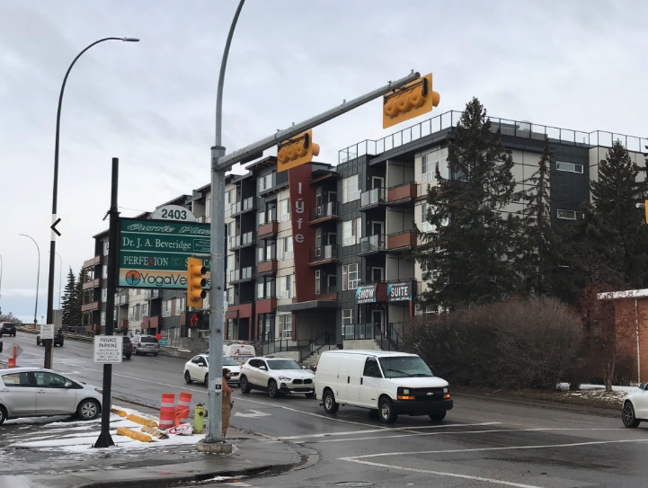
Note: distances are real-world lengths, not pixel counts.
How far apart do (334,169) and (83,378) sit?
99.1ft

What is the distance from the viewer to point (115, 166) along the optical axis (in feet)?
61.1

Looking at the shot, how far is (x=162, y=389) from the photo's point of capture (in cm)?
3444

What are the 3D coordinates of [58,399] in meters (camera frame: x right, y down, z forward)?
(-7.43, 4.36, 23.44)

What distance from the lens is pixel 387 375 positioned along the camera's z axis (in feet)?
76.6

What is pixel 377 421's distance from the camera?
2338 cm

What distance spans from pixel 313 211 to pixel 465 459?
4957 cm

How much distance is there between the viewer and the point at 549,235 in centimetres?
4909

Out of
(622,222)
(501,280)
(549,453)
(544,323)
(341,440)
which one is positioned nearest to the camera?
(549,453)

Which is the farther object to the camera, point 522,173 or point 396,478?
point 522,173

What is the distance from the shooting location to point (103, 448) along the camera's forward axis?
1720cm

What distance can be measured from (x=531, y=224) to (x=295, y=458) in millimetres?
38295

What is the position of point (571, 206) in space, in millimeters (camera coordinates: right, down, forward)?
(16730, -2555, 56625)

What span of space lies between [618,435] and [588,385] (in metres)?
15.5

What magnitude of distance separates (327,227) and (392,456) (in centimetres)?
4774

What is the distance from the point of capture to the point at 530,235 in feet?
156

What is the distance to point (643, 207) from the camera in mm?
53781

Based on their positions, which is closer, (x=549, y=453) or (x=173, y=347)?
(x=549, y=453)

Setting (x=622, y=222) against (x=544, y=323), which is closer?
(x=544, y=323)

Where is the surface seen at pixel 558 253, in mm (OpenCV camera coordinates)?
(13573, 572, 48406)

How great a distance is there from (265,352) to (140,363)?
43.3 feet

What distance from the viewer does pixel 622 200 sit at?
52.8m

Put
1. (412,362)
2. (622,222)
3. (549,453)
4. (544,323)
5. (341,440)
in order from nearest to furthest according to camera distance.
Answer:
(549,453)
(341,440)
(412,362)
(544,323)
(622,222)
